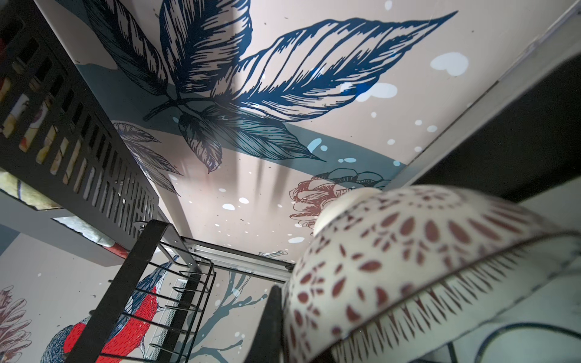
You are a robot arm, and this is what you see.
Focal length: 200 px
Identify whichever of the point at (110, 29) and the point at (202, 235) lies farther from the camera. Reply in plain English. Between the point at (110, 29) and the point at (202, 235), the one lying at greater depth is the point at (202, 235).
Where along the depth axis is the point at (213, 149), counting from the camera? Round it. Reply in plain English. Measured from the camera, the point at (213, 149) is 34 cm away.
Estimate depth: the point at (234, 49). Round it. Reply in plain English. The camera sees the point at (234, 49) at a depth of 21 cm.
Is the point at (375, 156) nearer to the camera than the point at (167, 212), or the other way round? Reply in plain English. Between the point at (167, 212) and the point at (375, 156), the one that comes first in depth is the point at (375, 156).
